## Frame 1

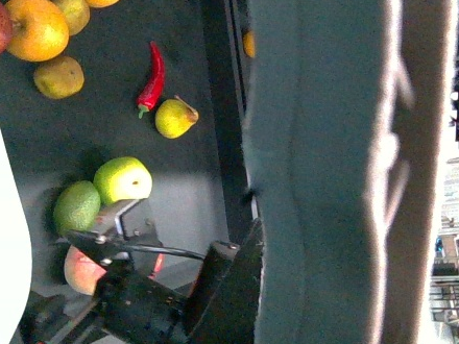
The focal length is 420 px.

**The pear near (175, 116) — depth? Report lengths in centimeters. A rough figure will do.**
74

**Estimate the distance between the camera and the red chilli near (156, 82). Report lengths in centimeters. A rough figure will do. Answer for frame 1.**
74

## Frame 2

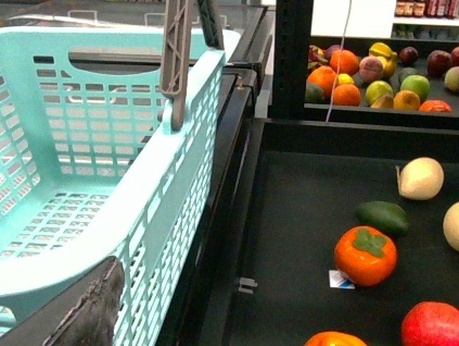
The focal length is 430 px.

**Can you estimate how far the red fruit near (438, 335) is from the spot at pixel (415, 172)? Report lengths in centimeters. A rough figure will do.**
39

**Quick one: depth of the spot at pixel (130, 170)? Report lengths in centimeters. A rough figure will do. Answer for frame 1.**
61

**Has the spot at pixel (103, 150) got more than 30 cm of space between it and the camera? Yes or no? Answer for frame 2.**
Yes.

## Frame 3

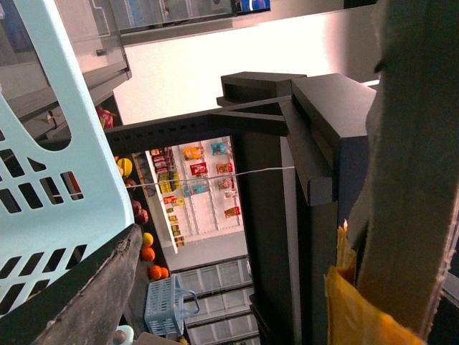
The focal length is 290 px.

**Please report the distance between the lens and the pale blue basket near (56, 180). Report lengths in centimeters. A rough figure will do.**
22

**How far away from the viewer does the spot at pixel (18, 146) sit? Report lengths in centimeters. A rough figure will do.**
21

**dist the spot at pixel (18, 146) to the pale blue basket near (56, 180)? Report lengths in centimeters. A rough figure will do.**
4

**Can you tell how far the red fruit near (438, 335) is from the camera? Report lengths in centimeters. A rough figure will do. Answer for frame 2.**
47

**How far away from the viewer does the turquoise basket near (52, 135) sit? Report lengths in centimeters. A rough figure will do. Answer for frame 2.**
53

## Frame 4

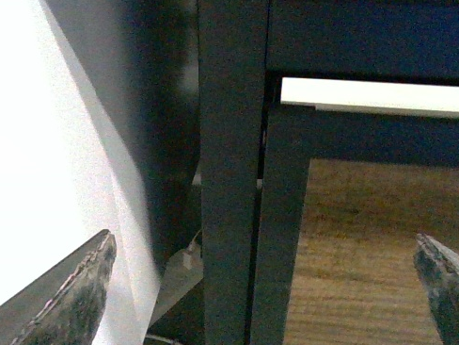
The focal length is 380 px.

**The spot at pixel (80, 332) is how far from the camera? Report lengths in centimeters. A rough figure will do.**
8

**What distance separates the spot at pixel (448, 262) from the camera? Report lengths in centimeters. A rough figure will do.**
9

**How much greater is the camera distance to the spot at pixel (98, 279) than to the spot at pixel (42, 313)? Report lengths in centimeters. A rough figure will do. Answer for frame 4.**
2

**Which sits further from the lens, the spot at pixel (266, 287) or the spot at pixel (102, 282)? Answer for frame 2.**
spot at pixel (266, 287)

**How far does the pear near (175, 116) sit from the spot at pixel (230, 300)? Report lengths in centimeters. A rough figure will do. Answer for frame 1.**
69

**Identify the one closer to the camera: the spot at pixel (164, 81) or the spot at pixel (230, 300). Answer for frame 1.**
spot at pixel (230, 300)

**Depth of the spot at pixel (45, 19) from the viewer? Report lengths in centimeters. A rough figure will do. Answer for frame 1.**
49

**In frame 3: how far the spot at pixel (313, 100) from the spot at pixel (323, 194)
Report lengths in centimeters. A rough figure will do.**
18

